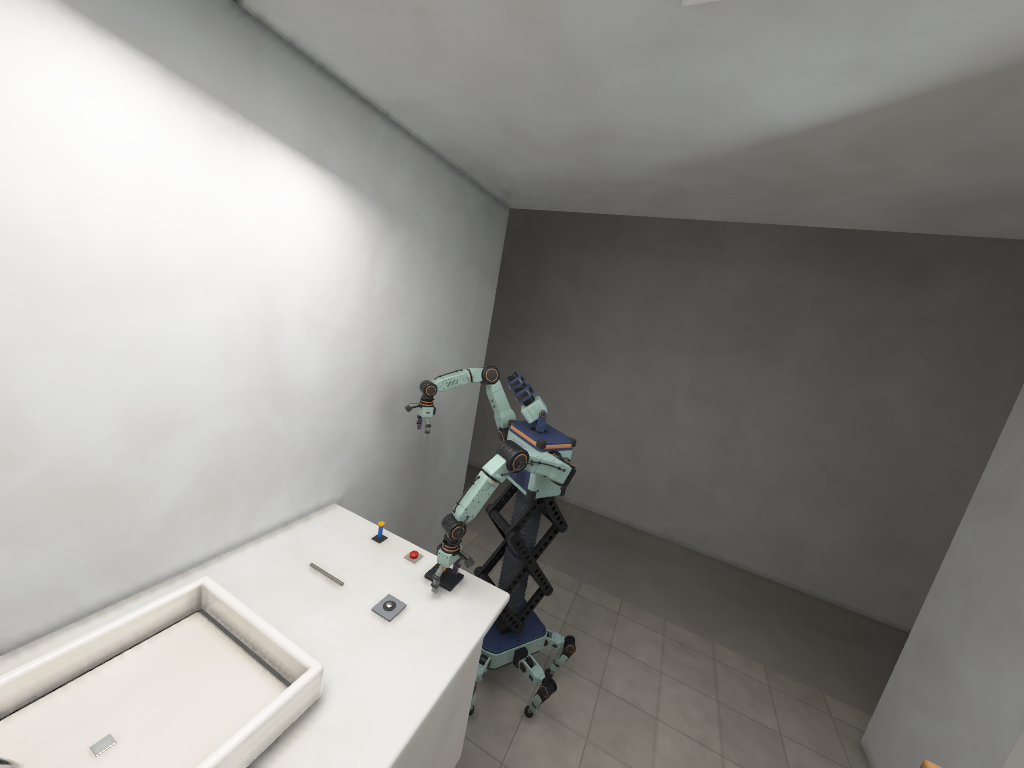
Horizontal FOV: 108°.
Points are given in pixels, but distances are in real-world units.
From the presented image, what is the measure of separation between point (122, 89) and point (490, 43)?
863 millimetres

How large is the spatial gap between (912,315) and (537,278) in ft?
9.717

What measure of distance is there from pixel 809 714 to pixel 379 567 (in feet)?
8.359

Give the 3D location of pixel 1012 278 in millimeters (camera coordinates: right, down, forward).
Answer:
(3342, -705, 2485)

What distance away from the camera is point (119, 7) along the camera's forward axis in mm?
811

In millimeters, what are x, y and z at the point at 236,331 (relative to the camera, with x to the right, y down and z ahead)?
(-871, -166, 1177)

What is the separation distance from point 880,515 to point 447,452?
338.2 cm

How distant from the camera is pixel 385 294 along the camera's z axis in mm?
1697

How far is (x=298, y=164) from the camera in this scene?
48.14 inches

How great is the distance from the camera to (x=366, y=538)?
1525 mm

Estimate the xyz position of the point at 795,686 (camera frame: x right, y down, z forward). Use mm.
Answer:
(1709, 1823, 2243)

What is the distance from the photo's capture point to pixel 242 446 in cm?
128.1

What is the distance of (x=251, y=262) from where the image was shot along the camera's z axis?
116.7 centimetres

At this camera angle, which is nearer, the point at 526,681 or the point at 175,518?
the point at 175,518

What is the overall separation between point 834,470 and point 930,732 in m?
1.803

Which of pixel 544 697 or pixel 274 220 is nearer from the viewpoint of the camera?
pixel 274 220

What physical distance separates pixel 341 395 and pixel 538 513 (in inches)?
41.92

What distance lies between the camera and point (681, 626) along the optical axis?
8.370ft

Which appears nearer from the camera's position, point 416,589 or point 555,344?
point 416,589

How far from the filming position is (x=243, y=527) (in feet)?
4.446

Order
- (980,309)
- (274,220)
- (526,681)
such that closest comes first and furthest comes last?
(274,220), (526,681), (980,309)

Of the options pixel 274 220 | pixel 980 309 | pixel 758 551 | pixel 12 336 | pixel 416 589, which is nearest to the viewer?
pixel 12 336

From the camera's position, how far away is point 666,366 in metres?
3.447
